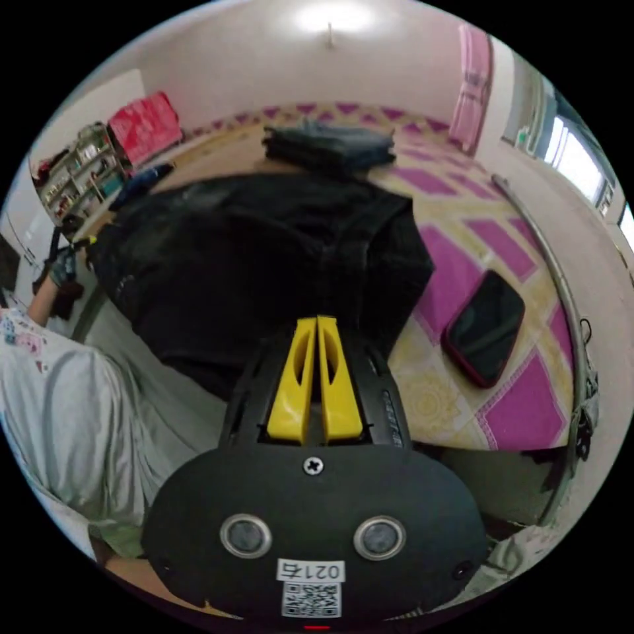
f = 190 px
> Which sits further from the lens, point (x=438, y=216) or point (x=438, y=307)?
Point (x=438, y=216).
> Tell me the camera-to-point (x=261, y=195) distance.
30.7 cm.
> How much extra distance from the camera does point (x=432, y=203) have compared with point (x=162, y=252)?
4.8 cm.
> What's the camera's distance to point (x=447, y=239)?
25.9 cm.
